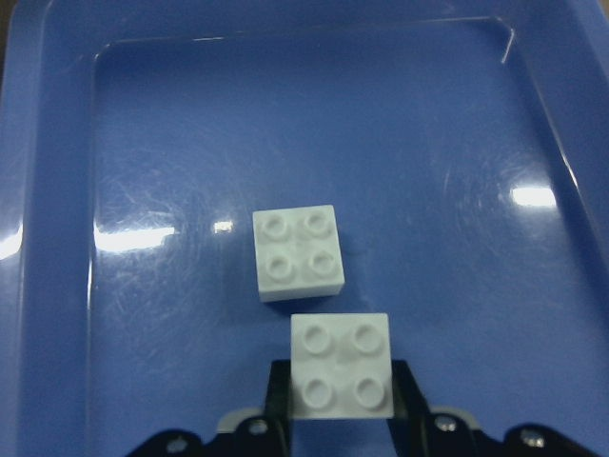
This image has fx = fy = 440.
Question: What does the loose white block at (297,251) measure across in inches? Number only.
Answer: 1.2

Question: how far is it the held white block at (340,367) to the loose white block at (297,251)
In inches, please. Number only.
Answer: 1.8

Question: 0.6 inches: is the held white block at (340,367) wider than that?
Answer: Yes.

